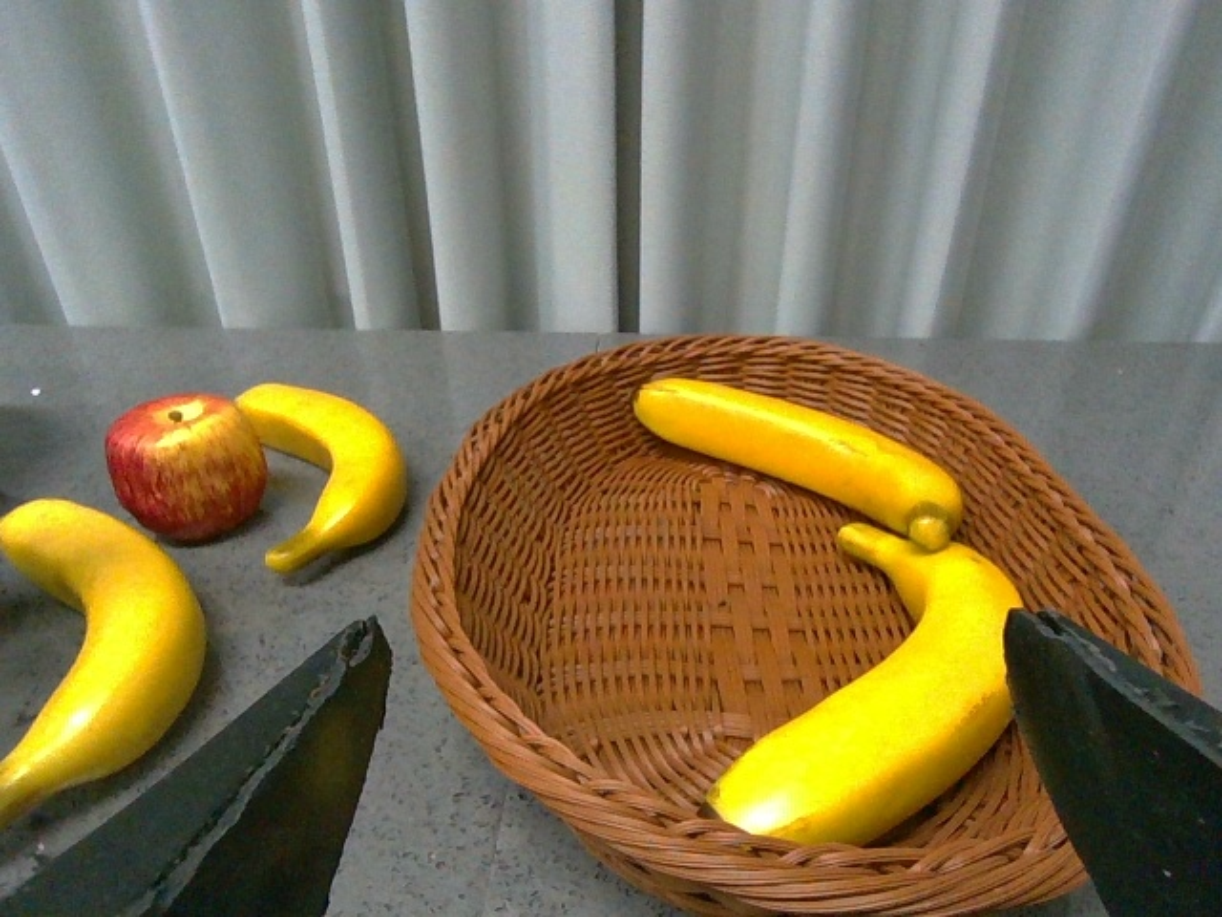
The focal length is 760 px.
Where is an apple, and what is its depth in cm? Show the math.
Pixel: (184, 453)
Endpoints: (167, 396), (207, 537)
Size in the image = √((207 − 167)² + (537 − 396)²) = 147 px
Physical size ≈ 7.4 cm
Depth = focal length × physical size / size in the image = 760 × 7.4 / 147 = 38.3 cm
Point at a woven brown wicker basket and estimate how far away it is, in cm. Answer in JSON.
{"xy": [634, 602], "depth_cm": 32.5}
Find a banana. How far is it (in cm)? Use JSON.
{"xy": [128, 682], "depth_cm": 26.1}
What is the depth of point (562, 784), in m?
0.188
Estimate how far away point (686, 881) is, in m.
0.179
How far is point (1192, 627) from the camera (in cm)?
32.9
